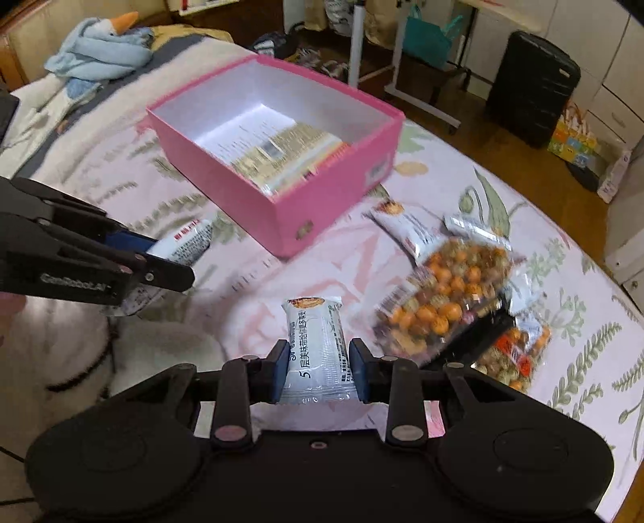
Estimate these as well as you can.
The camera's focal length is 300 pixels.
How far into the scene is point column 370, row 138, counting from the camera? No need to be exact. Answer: around 28 centimetres
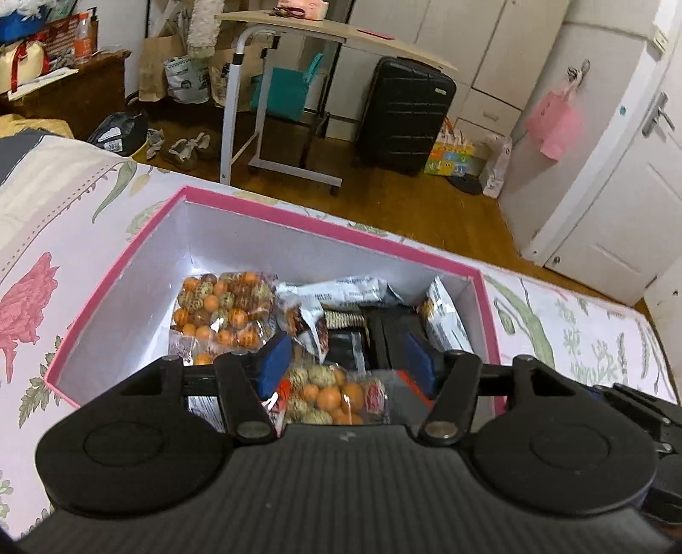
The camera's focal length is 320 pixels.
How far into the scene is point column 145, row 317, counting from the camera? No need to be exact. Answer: around 24 centimetres
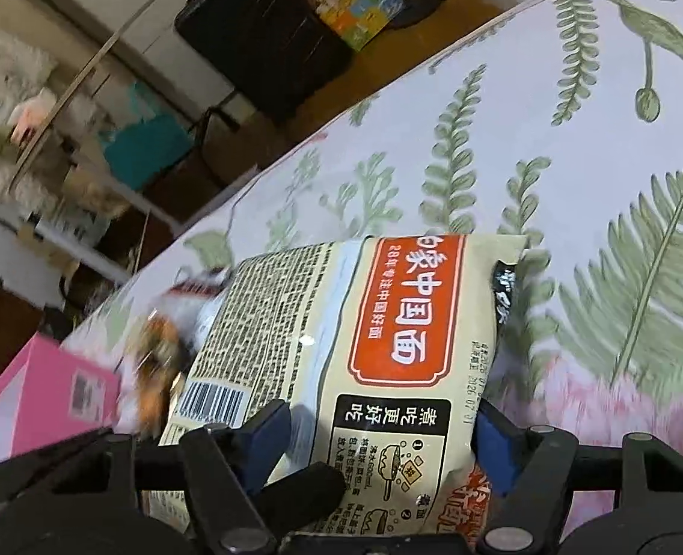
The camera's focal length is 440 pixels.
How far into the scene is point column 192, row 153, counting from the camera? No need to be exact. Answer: around 145 centimetres
